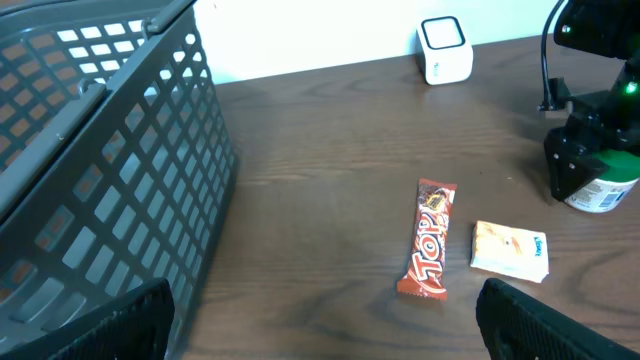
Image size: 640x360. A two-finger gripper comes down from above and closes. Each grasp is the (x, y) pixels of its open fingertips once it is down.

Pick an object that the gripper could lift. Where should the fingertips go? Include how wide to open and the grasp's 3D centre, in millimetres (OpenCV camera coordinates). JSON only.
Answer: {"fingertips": [[406, 229], [454, 238]], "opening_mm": 60, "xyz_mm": [137, 69, 415]}

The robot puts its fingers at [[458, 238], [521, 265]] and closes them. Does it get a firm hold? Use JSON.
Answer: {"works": false, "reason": "finger_hits_object"}

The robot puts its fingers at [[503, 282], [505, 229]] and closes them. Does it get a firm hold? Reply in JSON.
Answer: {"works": true}

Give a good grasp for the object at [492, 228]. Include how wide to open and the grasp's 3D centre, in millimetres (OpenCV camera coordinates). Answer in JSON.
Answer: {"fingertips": [[463, 248], [548, 279]], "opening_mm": 90, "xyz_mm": [209, 96, 373]}

